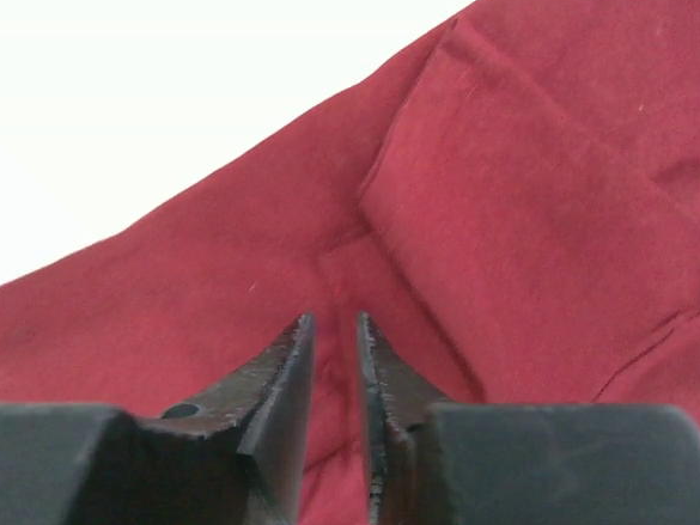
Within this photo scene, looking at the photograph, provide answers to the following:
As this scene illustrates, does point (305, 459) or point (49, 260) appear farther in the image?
point (305, 459)

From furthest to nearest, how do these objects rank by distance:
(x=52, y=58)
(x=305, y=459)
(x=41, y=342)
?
(x=305, y=459), (x=41, y=342), (x=52, y=58)

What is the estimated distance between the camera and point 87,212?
6.94 inches

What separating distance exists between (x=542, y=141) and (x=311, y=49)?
9.7cm

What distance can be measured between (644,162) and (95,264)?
0.232m

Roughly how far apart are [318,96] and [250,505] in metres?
0.150

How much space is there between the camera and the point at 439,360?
0.696ft

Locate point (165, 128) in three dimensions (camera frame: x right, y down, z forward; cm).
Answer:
(-6.8, -4.9, 17.3)

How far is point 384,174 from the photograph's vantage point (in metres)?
0.181

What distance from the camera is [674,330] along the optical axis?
0.232 m

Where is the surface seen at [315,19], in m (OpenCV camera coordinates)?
(-0.013, -0.088, 0.171)

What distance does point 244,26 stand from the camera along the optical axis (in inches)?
6.60

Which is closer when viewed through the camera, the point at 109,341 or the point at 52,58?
the point at 52,58

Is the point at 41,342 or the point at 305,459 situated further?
the point at 305,459

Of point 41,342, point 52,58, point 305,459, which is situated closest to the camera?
point 52,58

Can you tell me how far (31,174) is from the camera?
169 mm

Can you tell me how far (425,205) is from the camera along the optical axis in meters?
0.186

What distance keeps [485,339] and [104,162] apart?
0.170 meters

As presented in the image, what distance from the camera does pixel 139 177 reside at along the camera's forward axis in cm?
17.6

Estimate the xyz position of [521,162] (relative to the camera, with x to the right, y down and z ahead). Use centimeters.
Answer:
(6.9, -4.1, 19.0)

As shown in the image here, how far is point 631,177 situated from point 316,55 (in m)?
0.141

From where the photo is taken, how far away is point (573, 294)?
0.703ft

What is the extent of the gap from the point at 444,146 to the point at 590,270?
0.091 m
